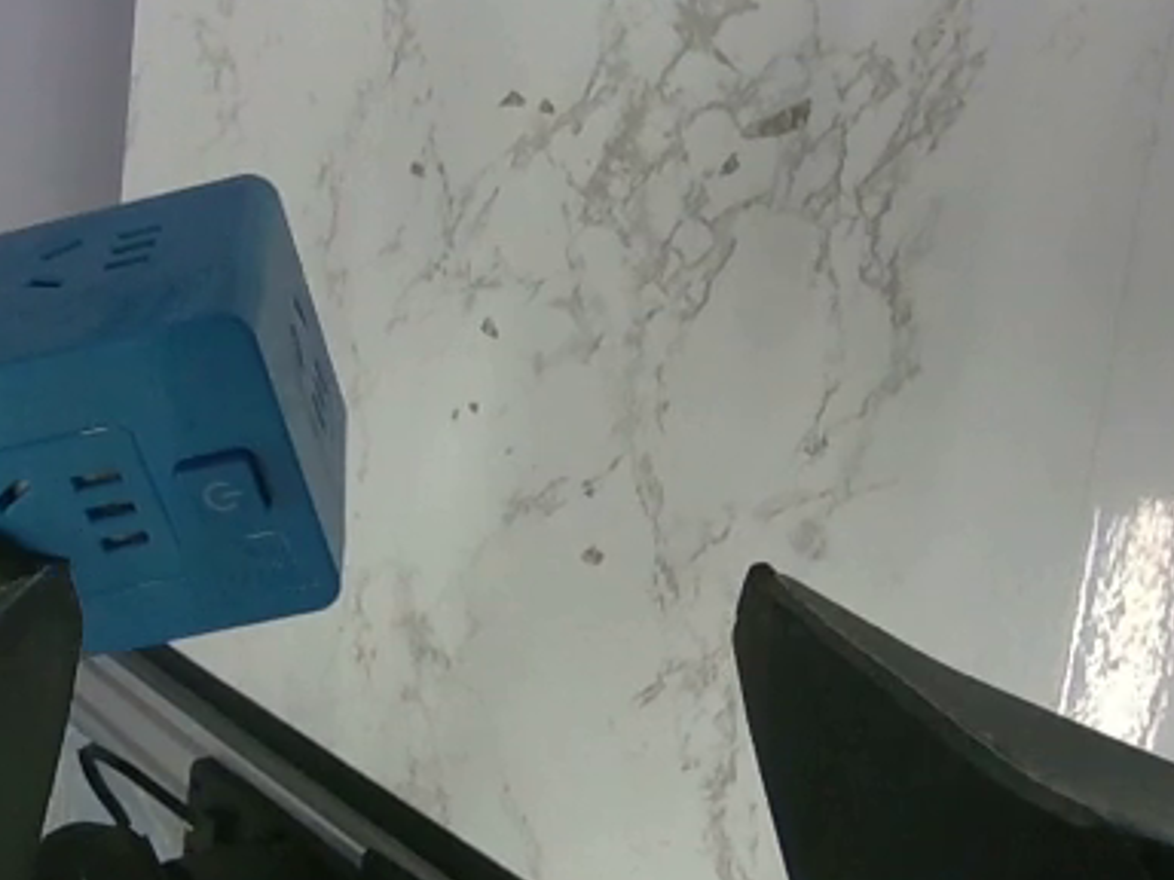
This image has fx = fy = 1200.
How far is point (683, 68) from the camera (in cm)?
41.3
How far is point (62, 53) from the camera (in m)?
0.76
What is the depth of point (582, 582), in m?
0.45
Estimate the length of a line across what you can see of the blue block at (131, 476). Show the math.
Physical span ≈ 7.7 cm
Opposite edges: (69, 221), (171, 636)
Span in the image = √((171 − 69)² + (636 − 221)²) = 427 px
